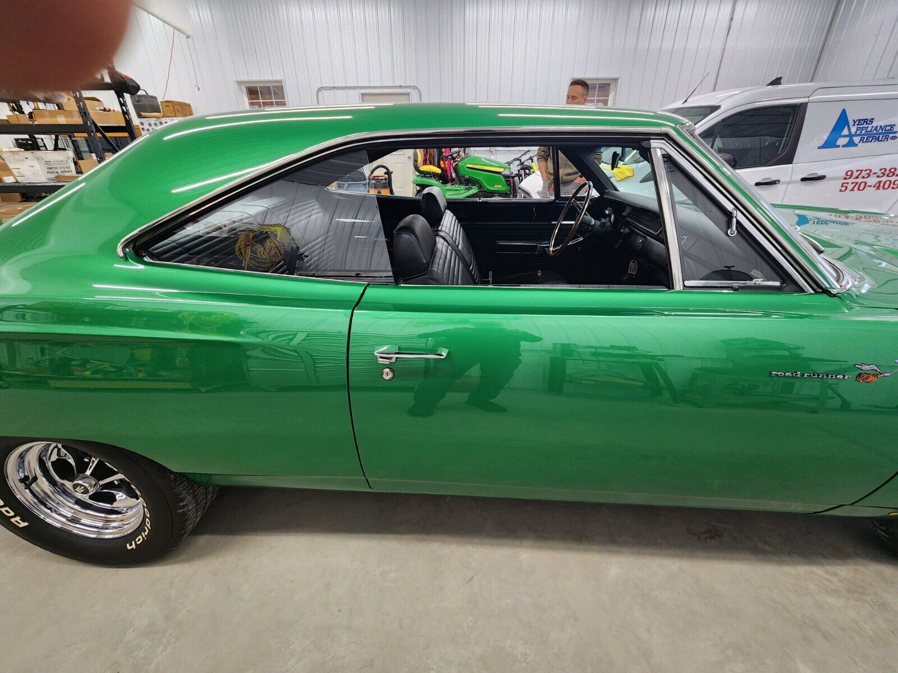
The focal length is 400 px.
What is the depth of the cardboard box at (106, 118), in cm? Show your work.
Endpoints: (92, 117), (123, 117)
Real size ≈ 35.8 cm
Size in pixels = 123 - 92 = 31 px
Depth = focal length × real size / size in pixels = 400 × 35.8 / 31 = 461.9 cm
